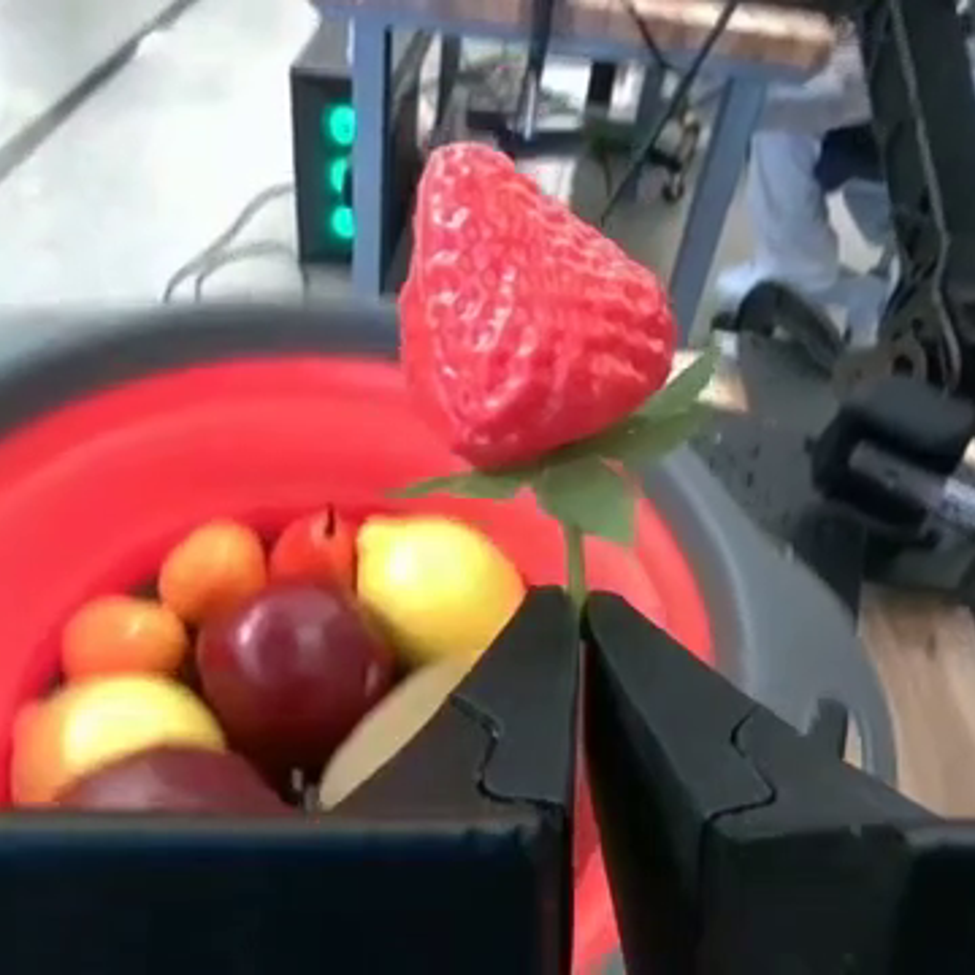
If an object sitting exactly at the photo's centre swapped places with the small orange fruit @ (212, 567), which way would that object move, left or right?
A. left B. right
A. left
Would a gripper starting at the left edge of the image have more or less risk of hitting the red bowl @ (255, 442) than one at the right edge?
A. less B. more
B. more
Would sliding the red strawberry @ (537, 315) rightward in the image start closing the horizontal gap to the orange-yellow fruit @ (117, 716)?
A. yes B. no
B. no
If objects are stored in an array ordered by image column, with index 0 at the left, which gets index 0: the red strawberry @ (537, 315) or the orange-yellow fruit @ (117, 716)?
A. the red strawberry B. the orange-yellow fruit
B. the orange-yellow fruit
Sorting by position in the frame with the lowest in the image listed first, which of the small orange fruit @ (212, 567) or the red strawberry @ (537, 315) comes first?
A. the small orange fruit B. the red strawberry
A. the small orange fruit
